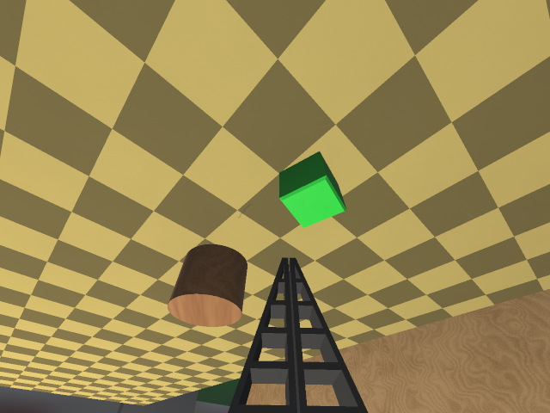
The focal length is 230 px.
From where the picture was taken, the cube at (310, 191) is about 3.7 in away.
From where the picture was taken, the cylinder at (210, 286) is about 5.1 in away.
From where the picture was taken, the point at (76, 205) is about 5.2 in away.
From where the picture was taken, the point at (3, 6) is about 2.9 in away.
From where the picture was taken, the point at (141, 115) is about 3.8 in away.
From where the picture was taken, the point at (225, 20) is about 3.0 in away.
